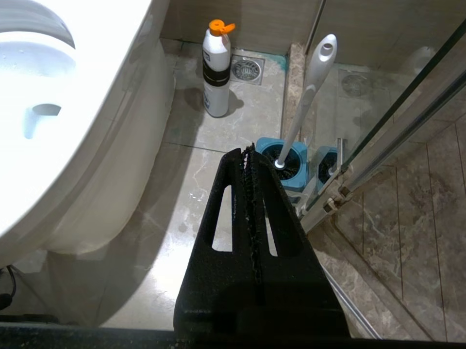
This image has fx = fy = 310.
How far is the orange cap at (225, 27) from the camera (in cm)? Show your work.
Actual size ≈ 5.6 cm
Edge pixels: (209, 27), (235, 27)
Size in pixels = 235 - 209 = 26 px
Depth = focal length * actual size / size in pixels = 310 * 5.6 / 26 = 66.8 cm
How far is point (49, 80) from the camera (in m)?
0.557
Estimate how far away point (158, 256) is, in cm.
71.0
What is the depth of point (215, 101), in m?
0.801
